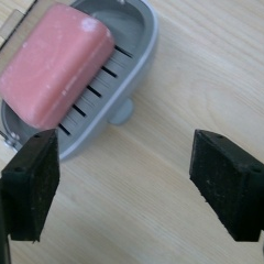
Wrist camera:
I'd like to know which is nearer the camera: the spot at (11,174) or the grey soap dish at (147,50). The spot at (11,174) is closest.
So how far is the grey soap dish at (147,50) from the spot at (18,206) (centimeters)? Just about 13.0 centimeters.
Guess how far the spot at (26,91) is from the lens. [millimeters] 147 millimeters.
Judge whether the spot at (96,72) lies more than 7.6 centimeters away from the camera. Yes
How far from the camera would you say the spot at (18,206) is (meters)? Roughly 0.067 meters from the viewpoint.
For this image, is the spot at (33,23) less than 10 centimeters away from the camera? No
